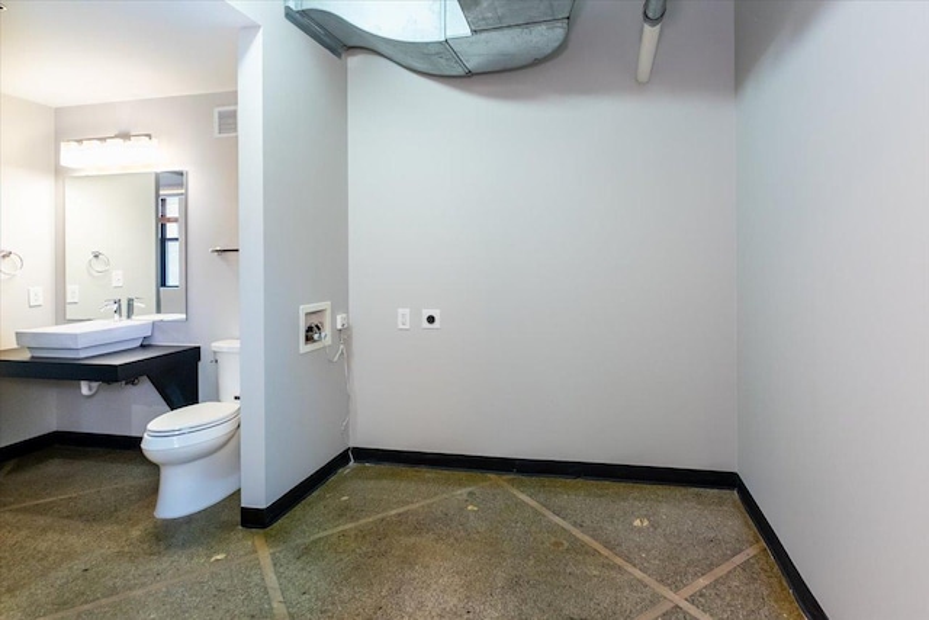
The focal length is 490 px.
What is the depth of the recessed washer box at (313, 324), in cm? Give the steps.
Edge pixels: (315, 303), (315, 350)
True size ~ 26.6 cm
Size in pixels = 350 - 303 = 47 px
Depth = focal length * true size / size in pixels = 490 * 26.6 / 47 = 277.3 cm
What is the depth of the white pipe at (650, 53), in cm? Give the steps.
Edge pixels: (651, 25), (642, 83)
True size ~ 30.2 cm
Size in pixels = sqrt((651 - 642)**2 + (83 - 25)**2) = 59 px
Depth = focal length * true size / size in pixels = 490 * 30.2 / 59 = 250.8 cm
